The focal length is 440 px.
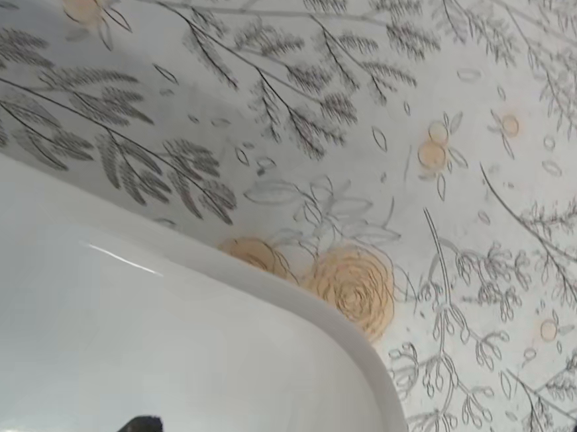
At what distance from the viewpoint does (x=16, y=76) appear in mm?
162

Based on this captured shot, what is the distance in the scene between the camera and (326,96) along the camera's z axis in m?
0.177

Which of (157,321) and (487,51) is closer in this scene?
(157,321)

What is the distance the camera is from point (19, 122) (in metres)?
0.163

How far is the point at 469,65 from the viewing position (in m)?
0.186

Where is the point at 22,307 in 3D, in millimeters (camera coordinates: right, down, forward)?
(-83, 27, 162)

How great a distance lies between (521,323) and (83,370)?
6.76 inches

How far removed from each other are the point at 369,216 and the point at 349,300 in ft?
0.106

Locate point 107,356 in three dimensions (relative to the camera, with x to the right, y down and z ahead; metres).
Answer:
(-0.058, 0.043, 0.166)

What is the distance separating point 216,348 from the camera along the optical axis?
17.0 cm

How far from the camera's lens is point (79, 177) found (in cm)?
16.5

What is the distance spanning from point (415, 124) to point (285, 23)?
66 mm

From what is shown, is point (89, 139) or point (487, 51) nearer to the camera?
point (89, 139)

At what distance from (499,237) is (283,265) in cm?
9.6

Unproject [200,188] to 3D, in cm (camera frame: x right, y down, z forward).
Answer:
(-3.0, -1.0, 17.1)

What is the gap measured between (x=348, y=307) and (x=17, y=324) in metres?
0.111

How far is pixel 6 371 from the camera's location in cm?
16.3

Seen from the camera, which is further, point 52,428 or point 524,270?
point 524,270

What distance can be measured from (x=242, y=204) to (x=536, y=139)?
0.445 feet

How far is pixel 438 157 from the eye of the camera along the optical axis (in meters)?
0.184

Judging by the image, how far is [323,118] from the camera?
0.177 metres
